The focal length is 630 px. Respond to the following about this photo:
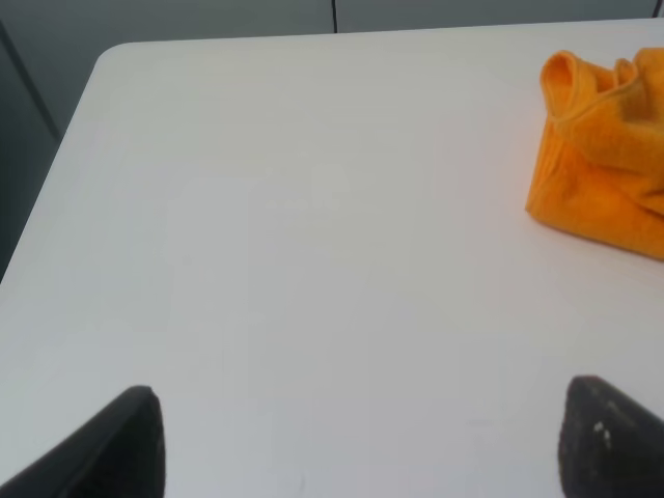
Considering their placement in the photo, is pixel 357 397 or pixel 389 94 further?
pixel 389 94

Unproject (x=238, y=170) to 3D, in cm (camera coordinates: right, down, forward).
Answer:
(-7.9, -6.4, 53.7)

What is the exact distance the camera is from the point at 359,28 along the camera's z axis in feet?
2.648

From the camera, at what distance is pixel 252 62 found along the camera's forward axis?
0.634 metres

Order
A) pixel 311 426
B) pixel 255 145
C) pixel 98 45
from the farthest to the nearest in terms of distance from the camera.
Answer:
pixel 98 45
pixel 255 145
pixel 311 426

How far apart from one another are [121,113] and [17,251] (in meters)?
0.170

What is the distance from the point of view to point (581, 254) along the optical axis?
1.498 feet

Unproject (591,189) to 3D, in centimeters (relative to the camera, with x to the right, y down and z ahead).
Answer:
(18.3, -3.9, 44.8)

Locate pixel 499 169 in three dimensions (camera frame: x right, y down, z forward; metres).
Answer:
(0.137, -0.062, 0.516)

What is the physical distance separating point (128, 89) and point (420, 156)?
296mm

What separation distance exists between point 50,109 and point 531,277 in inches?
30.42

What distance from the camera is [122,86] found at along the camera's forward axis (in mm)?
622

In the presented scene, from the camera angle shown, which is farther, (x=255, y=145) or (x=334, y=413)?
(x=255, y=145)

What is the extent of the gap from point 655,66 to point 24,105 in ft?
2.684

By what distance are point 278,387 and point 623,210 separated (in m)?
0.266

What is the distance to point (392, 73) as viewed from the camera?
0.608 metres

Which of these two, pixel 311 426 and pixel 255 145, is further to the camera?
pixel 255 145

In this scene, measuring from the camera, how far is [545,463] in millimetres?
365

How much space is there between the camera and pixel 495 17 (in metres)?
0.773

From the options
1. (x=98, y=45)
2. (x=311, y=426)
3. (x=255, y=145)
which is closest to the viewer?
(x=311, y=426)

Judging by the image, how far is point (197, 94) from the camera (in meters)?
0.607

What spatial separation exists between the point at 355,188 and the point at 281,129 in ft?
0.332

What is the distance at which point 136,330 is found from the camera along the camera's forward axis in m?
0.442
